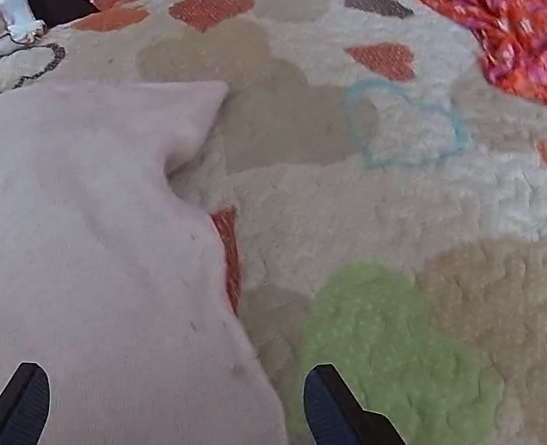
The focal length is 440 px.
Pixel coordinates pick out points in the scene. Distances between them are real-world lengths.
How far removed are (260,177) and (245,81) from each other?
0.103 meters

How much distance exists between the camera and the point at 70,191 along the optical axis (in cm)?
19.2

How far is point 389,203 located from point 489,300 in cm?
7.7

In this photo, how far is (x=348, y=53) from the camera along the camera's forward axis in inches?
13.44

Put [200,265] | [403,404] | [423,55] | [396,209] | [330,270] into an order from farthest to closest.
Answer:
[423,55] > [396,209] > [330,270] > [200,265] > [403,404]

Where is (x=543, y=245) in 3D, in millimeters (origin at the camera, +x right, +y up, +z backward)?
(153, -9, -211)

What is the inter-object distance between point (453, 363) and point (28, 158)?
0.231 m

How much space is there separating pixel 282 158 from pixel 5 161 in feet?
0.528

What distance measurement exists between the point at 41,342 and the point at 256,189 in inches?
5.57

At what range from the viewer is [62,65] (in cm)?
35.6

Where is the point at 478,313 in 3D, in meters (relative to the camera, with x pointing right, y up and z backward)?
(0.098, -0.040, -0.187)

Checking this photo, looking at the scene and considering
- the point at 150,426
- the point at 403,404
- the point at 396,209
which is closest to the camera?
the point at 150,426

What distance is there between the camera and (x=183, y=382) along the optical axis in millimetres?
148

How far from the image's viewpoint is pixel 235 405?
0.143 meters

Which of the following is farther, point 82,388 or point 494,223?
point 494,223

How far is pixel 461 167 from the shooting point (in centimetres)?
25.6

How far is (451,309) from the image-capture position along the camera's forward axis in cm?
19.0

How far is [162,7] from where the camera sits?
425 mm

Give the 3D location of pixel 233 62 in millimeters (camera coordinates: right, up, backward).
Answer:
(-28, 128, -334)

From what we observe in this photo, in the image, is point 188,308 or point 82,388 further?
point 188,308

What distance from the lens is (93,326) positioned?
0.156 m

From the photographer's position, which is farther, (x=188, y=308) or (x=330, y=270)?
(x=330, y=270)
